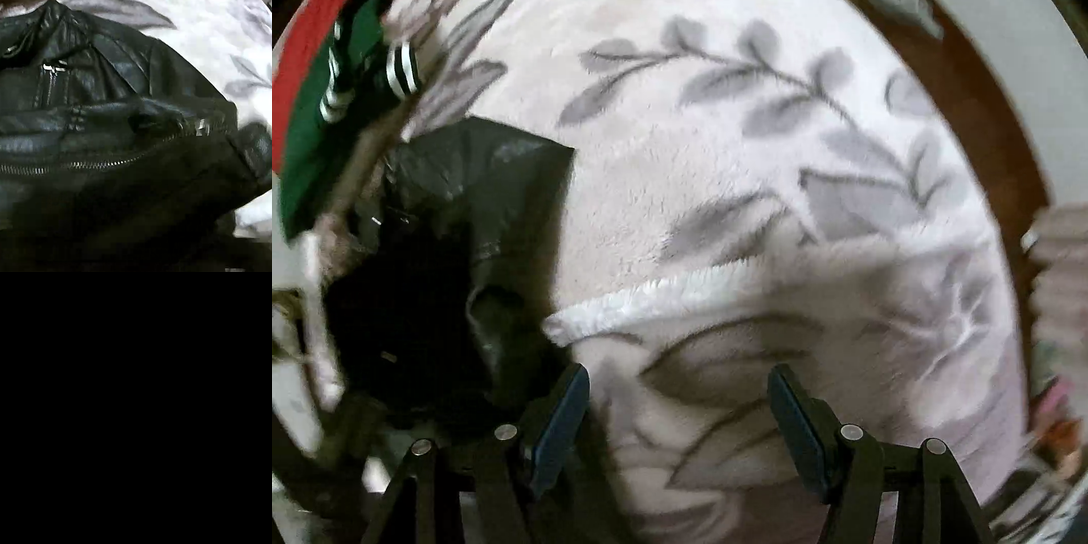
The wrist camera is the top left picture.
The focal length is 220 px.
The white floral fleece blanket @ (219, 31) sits 341 millimetres from the camera.
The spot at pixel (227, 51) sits 323 millimetres from the camera.
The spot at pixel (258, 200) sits 214 millimetres from the camera.
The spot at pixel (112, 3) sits 301 millimetres from the camera.
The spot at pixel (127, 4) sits 312 millimetres from the camera.
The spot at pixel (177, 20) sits 324 millimetres from the camera.
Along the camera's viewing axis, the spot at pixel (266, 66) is 340 millimetres out.
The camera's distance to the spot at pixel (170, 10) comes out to 332 millimetres.
